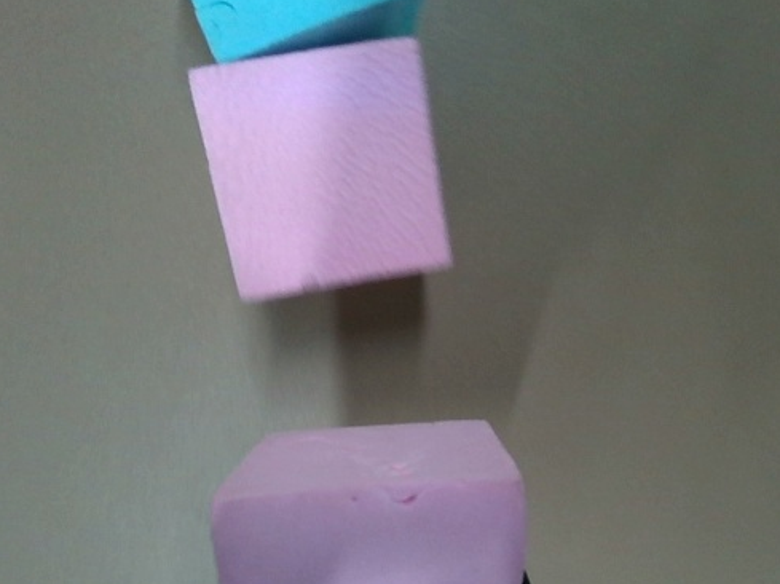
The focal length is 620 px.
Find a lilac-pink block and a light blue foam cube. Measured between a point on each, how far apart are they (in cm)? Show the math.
Lilac-pink block: at (319, 150), depth ≈ 16.1 cm
Light blue foam cube: at (246, 24), depth ≈ 15.7 cm
Offset across the image ≈ 3.6 cm
Depth offset = 16.1 − 15.7 = 0.4 cm
Straight-line distance = √(offset across the image² + depth offset²) = √(3.6² + 0.4²) = 3.6 cm
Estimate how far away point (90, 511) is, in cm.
24.2
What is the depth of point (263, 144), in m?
0.16
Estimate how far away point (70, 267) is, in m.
0.22
